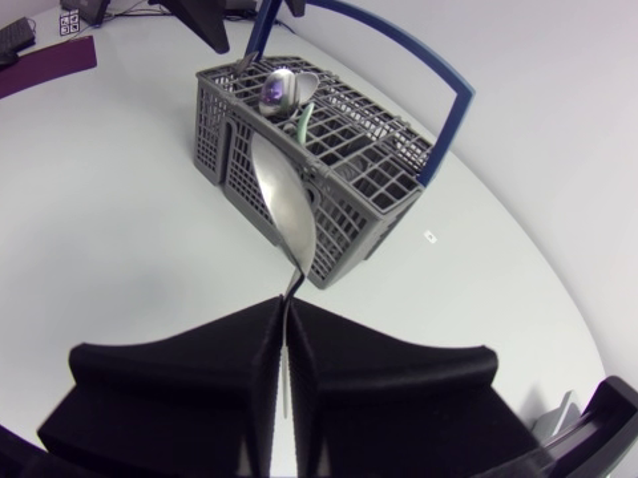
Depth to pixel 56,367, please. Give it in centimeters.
15.8 cm.

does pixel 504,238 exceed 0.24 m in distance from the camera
Yes.

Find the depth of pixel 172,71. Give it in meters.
0.441 m.

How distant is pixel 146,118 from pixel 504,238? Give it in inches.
23.6 in.

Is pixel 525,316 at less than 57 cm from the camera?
Yes.

